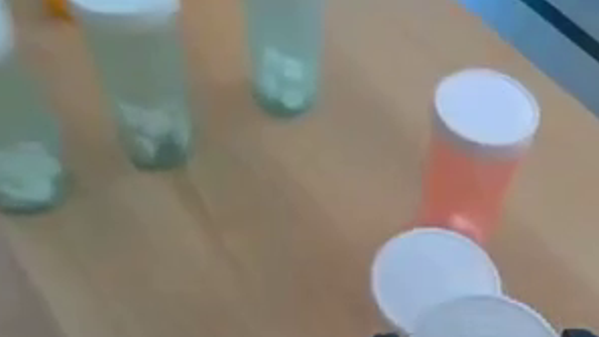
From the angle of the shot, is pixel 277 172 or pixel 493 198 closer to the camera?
pixel 493 198

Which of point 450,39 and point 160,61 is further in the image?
point 450,39

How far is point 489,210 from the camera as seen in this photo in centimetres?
17.7

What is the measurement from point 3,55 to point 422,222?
0.382ft

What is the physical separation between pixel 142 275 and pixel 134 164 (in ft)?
0.138

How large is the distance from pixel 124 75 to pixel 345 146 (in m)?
0.075

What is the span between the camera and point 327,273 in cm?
19.8

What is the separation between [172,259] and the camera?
0.661 feet

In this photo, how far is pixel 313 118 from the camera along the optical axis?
239 millimetres

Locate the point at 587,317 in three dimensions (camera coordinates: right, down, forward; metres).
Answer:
(0.088, 0.045, 0.186)

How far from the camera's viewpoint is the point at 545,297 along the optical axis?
191mm

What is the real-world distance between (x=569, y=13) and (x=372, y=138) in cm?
199.2

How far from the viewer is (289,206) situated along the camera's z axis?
214 mm

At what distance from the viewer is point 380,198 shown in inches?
8.51

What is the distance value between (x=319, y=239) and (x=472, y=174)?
0.203 feet

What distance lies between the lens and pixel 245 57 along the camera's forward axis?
259 mm

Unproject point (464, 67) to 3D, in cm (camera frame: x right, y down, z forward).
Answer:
(6.6, -4.0, 25.9)

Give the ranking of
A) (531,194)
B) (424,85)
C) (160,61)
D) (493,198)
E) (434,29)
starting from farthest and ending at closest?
1. (434,29)
2. (424,85)
3. (531,194)
4. (160,61)
5. (493,198)

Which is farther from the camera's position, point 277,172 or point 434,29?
point 434,29

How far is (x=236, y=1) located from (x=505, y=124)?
0.509ft

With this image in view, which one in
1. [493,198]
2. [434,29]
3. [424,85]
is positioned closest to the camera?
[493,198]

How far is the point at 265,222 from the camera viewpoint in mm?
210

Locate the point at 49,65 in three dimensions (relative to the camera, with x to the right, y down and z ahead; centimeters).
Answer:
(-8.5, -3.5, 25.3)
